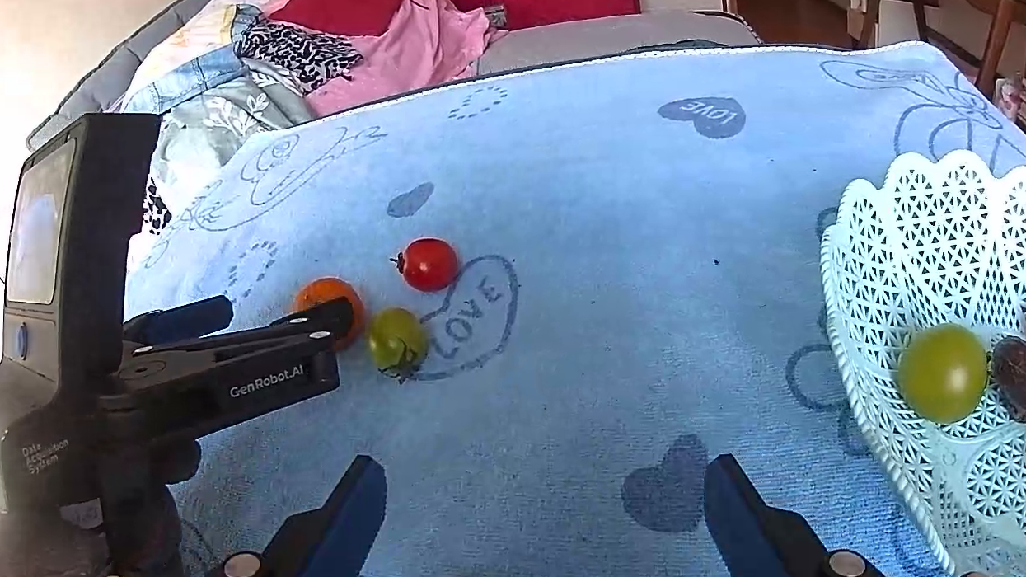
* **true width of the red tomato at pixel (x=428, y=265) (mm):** 29
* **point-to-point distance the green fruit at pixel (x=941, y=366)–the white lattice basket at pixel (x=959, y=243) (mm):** 87
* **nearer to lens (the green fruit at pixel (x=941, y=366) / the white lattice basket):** green fruit
